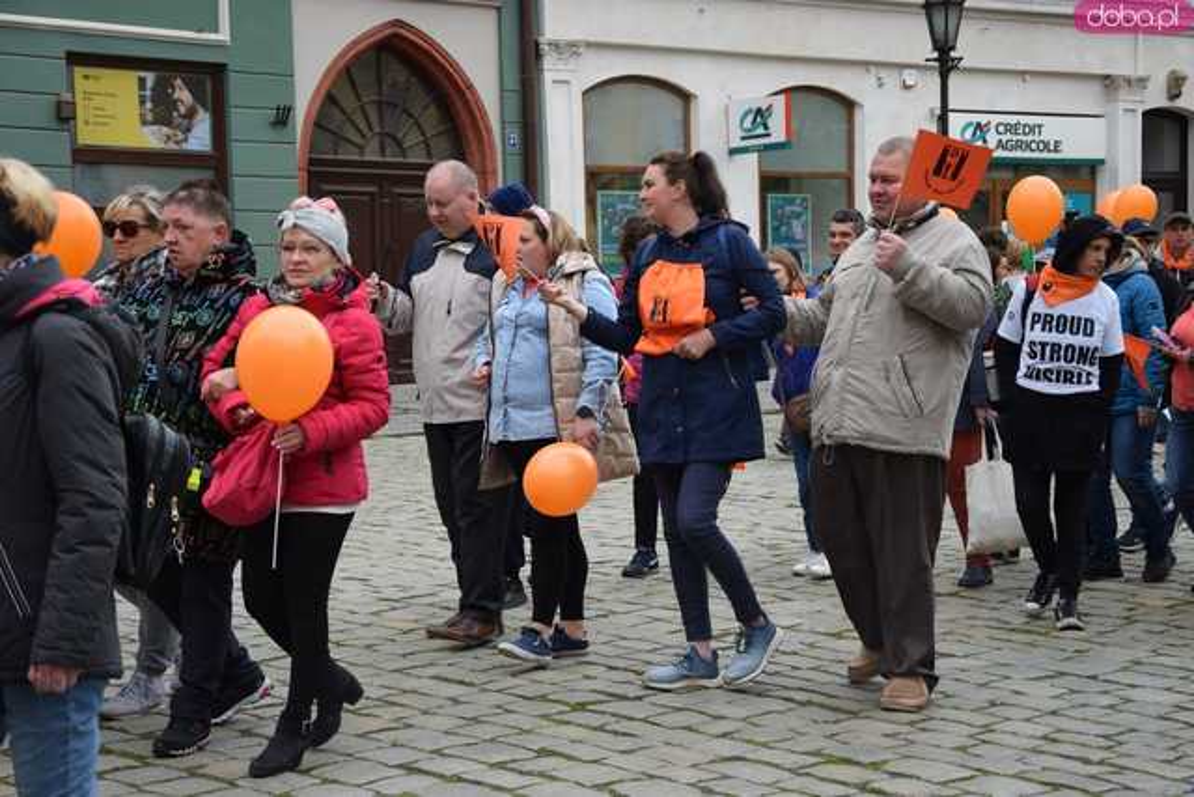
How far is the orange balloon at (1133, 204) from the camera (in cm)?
1225.8
